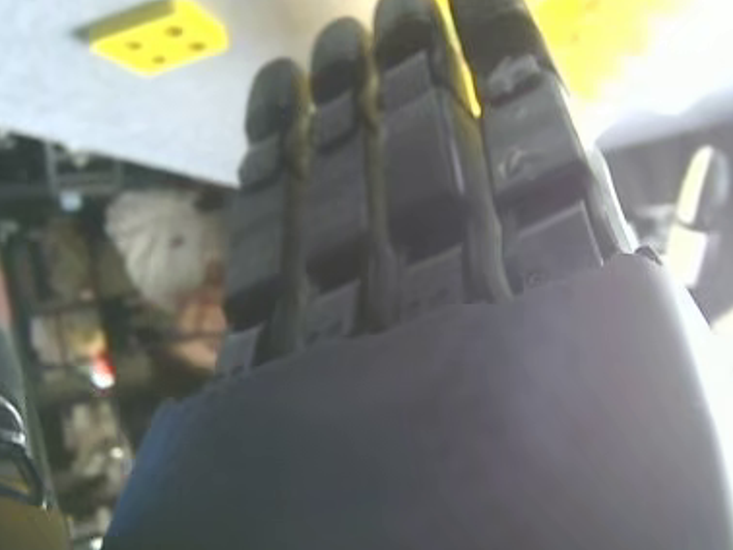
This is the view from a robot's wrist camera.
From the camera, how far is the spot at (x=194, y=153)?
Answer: Maybe 42.8 centimeters.
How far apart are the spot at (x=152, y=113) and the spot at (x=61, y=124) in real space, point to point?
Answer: Straight line: 4.7 centimeters.
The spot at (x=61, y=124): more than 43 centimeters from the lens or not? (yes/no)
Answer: no
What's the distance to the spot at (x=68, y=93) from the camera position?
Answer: 28.2 centimeters from the camera.
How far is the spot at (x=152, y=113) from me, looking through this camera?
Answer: It's roughly 33.4 centimeters from the lens.
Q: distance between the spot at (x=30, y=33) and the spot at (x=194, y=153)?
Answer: About 20.6 centimeters.
